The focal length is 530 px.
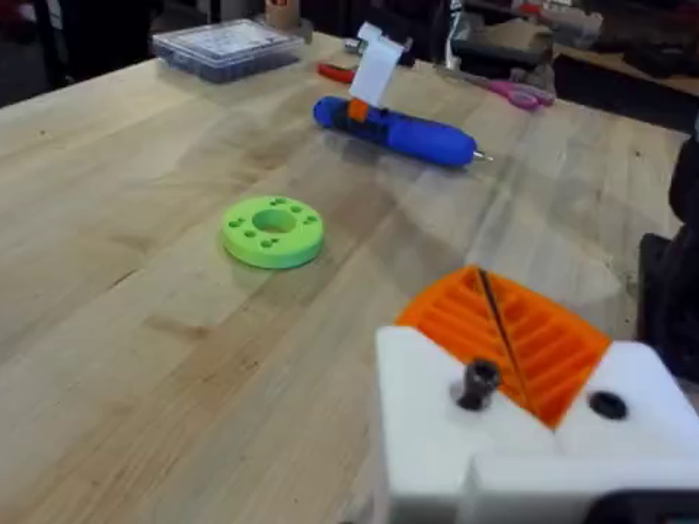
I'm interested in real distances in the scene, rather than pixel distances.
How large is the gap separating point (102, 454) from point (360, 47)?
0.827 meters

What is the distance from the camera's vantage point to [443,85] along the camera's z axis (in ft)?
2.878

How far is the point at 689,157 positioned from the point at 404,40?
28.8 cm

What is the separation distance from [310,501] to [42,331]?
0.216 m

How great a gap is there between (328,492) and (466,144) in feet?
1.425

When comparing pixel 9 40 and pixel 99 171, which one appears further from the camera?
pixel 9 40

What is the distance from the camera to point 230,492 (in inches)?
11.34

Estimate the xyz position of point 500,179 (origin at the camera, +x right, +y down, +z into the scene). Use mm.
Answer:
(180, -98, 633)

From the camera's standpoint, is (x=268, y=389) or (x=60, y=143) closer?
(x=268, y=389)

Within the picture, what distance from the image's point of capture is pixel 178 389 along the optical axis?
33.7cm

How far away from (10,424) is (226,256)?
0.645 ft

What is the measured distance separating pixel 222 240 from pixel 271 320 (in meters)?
0.107

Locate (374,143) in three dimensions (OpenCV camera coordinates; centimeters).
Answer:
(3.2, -14.8, 66.4)

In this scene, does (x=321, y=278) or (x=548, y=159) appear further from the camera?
(x=548, y=159)

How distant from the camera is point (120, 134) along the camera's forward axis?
596 mm

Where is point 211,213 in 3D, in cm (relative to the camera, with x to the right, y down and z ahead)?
(-12.9, -4.6, 49.8)

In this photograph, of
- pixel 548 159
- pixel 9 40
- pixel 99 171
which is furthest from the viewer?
pixel 9 40

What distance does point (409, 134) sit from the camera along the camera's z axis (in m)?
0.620

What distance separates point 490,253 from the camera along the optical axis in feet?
1.652

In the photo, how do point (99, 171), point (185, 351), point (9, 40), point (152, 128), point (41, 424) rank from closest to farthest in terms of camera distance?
point (41, 424) < point (185, 351) < point (99, 171) < point (152, 128) < point (9, 40)

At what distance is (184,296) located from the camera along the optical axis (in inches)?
15.90

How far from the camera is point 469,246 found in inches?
20.09

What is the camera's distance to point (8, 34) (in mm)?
3110
